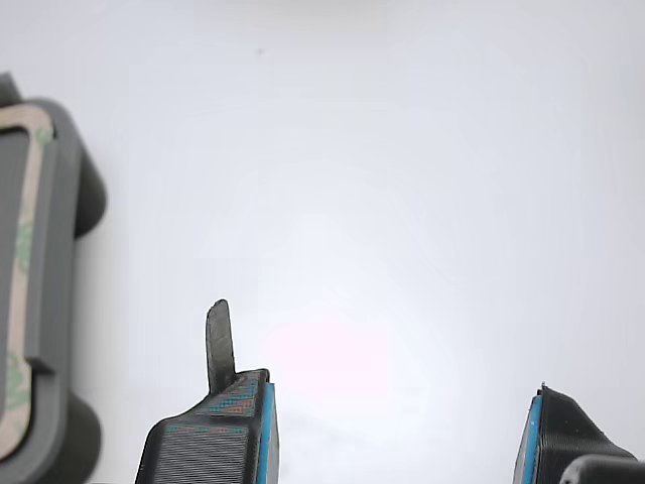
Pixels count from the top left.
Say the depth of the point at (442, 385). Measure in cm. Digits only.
28.1

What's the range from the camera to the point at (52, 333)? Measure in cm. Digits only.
22.8

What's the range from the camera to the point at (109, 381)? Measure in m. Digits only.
0.280

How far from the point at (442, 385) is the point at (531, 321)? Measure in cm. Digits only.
5.0

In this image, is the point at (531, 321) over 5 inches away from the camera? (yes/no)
Yes

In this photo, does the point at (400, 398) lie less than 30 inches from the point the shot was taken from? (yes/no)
Yes

